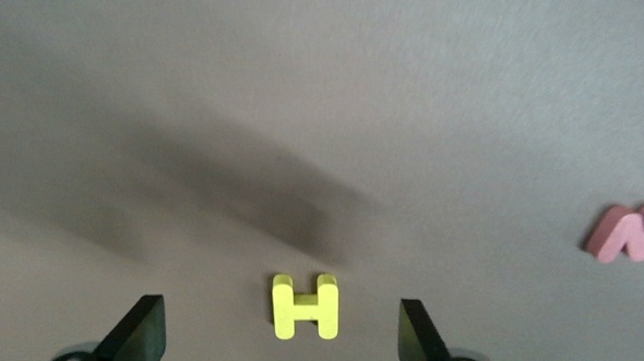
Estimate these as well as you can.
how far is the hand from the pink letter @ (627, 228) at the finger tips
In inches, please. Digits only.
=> 5.8
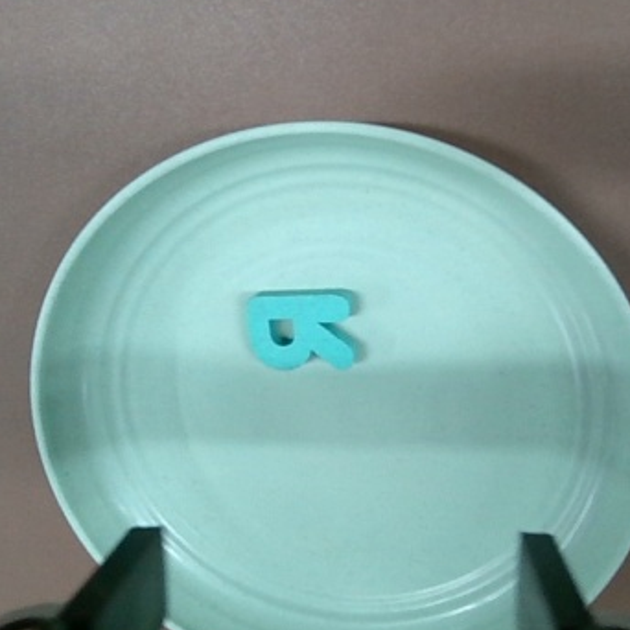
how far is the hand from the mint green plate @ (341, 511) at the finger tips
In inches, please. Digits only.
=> 3.7
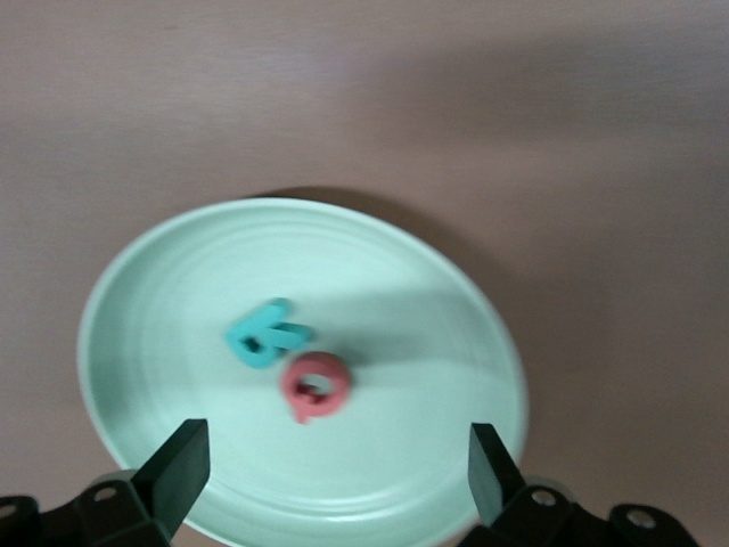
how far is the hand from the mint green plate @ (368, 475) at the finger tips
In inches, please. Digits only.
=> 3.3
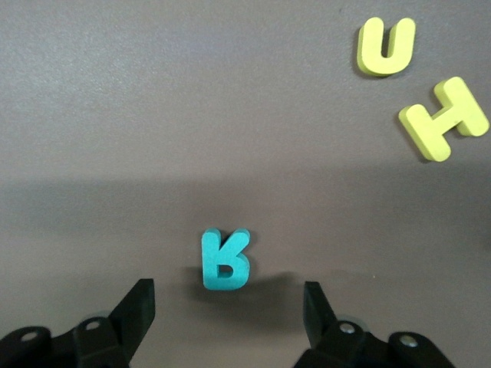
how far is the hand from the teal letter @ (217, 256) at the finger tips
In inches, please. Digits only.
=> 1.0
